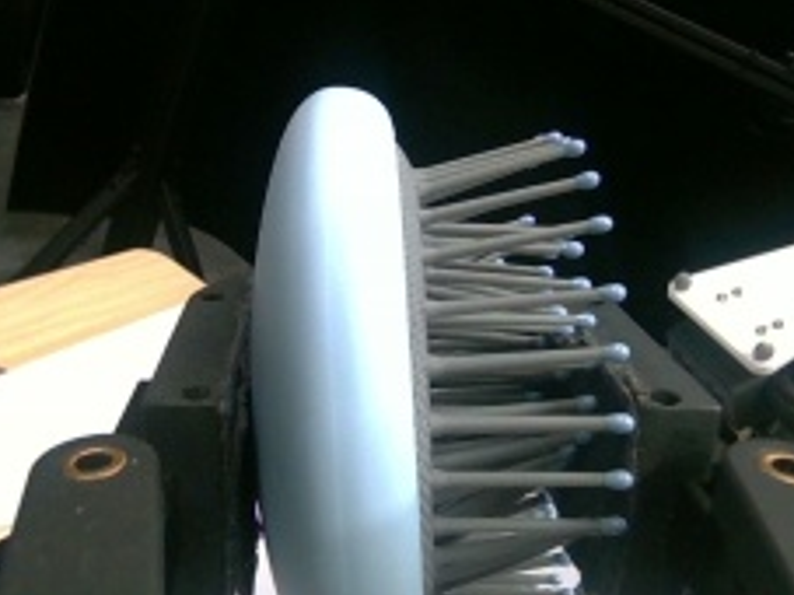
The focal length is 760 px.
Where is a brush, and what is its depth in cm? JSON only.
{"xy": [407, 572], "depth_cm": 7.5}
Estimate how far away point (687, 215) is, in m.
1.210
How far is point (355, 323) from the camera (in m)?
0.075
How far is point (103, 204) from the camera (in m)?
1.623
